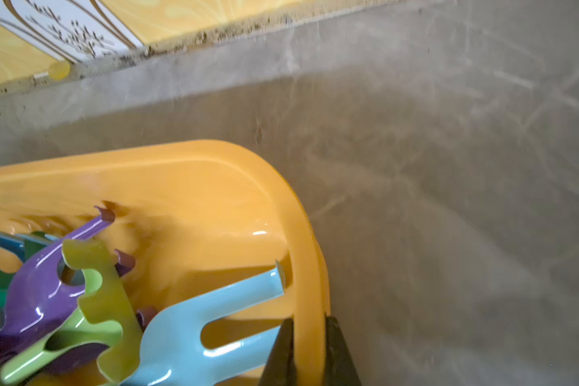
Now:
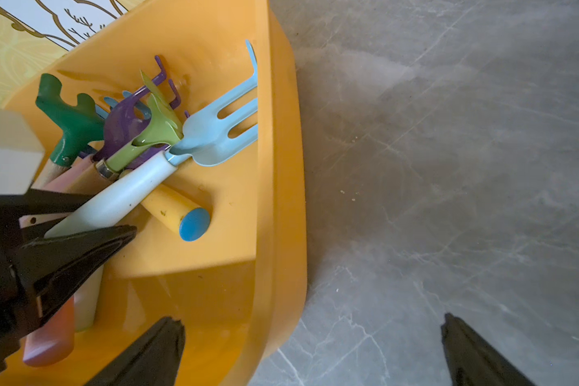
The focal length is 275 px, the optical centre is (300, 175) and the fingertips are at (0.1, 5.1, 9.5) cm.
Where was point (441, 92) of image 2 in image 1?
out of view
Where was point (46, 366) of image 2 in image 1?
out of view
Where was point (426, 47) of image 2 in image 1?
[562, 249]
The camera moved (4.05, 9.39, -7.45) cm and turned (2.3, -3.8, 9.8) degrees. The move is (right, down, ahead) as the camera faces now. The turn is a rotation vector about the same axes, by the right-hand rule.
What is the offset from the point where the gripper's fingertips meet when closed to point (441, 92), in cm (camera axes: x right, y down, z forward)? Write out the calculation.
Match in image 1: out of view, so can't triangulate
Depth by eye: about 17.2 cm
Right of the camera: about 8.8 cm
Down from the camera: about -4.8 cm
From the fingertips = (right, down, depth) - fingertips = (8.8, -4.8, 17.2) - (0.1, 5.1, 9.5) = (8.7, -9.9, 7.7) cm
Would the fingertips close on that exact spot? no
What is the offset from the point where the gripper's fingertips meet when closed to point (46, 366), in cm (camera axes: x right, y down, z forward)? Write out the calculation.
Match in image 1: out of view, so can't triangulate
Depth by eye: about 18.6 cm
Right of the camera: about -17.3 cm
Down from the camera: about 12.1 cm
From the fingertips = (right, down, depth) - fingertips = (-17.3, 12.1, 18.6) - (0.1, 5.1, 9.5) = (-17.4, 7.0, 9.1) cm
Would the fingertips close on that exact spot? no
